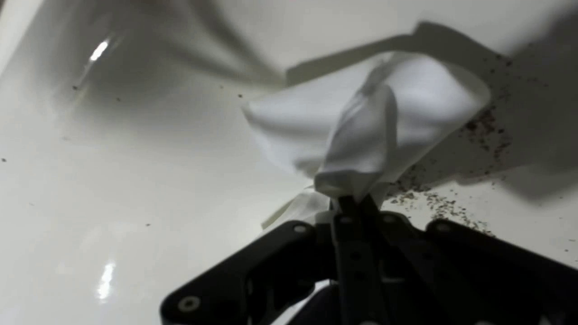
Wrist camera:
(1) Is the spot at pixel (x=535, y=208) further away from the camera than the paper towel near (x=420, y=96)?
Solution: yep
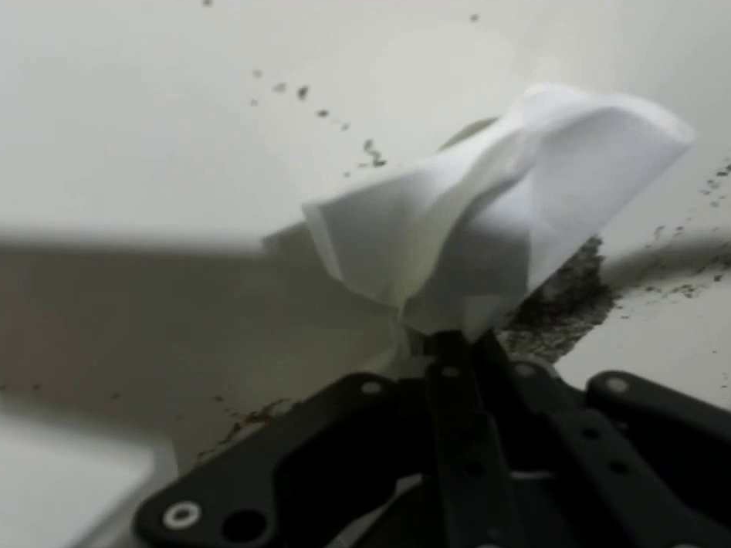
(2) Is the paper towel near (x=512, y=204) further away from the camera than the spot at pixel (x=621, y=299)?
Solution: nope
